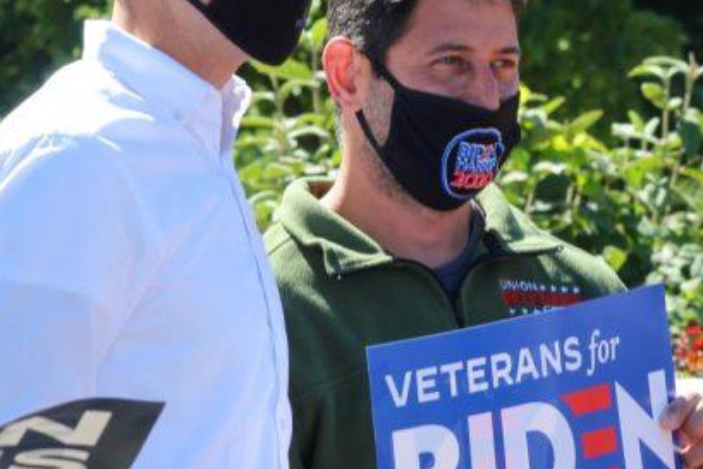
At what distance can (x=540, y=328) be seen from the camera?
301cm

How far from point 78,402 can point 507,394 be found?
3.50 feet

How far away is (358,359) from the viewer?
10.8 ft

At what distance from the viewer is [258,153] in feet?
19.5

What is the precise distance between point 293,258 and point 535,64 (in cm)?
885

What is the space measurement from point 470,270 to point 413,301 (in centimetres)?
15

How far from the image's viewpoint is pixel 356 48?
3649 millimetres

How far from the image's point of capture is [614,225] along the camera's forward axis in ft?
18.1

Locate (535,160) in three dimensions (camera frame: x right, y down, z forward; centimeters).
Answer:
(52, -21, 569)

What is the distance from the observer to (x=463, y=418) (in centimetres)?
299

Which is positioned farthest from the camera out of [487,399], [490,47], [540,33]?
[540,33]

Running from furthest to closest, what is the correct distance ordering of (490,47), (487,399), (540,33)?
(540,33) > (490,47) > (487,399)

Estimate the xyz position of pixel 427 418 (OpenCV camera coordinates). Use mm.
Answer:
(112, 271, 2971)

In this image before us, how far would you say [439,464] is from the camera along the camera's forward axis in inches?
118

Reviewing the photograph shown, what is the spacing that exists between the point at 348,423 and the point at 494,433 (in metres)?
0.32

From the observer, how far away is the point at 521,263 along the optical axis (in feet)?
11.6

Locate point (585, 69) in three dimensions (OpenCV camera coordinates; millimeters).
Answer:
(1438, -1015, 12337)

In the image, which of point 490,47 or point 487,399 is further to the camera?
point 490,47

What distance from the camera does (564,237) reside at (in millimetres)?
5468

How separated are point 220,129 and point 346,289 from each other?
524 millimetres

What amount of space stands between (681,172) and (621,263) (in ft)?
2.02
